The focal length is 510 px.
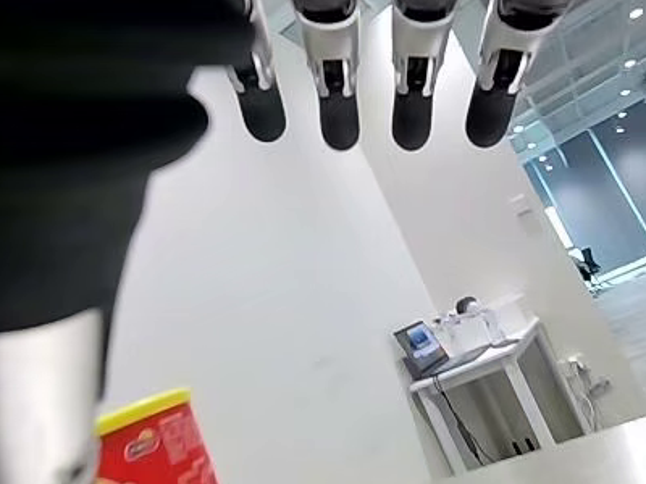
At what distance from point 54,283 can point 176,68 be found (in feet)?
0.086

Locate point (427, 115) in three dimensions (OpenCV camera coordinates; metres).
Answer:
(0.038, -0.047, 0.183)

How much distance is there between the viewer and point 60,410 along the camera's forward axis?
0.211ft

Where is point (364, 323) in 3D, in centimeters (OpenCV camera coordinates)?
(12.9, 25.1, 156.5)

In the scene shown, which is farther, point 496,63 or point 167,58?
point 496,63

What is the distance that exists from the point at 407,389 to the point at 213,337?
0.737 meters

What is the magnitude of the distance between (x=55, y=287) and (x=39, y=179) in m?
0.013

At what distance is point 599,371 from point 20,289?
6.504 feet

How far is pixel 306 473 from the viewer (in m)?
1.114

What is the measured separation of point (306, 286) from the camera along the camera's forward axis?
1423 mm

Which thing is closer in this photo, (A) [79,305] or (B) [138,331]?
(A) [79,305]

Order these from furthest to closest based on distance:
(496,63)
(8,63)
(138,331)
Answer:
(138,331), (496,63), (8,63)

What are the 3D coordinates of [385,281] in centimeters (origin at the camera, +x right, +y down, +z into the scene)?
(22.2, 14.0, 179.0)

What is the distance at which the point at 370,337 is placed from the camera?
1551 mm

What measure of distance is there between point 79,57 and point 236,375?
110.8 centimetres

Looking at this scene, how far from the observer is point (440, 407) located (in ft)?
5.277

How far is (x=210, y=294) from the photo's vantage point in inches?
45.21

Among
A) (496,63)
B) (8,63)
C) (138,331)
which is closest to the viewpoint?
(8,63)

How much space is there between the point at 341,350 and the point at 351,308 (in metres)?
0.165

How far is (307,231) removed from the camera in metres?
1.556

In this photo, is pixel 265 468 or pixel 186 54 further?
pixel 265 468

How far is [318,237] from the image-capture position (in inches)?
62.66

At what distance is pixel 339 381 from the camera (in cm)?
134.3
